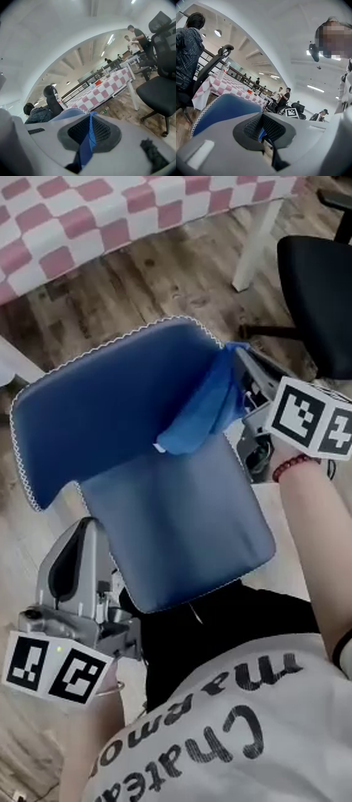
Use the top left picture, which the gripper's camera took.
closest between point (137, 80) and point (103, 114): point (103, 114)
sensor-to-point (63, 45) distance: 1.45 m
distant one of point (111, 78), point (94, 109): point (94, 109)
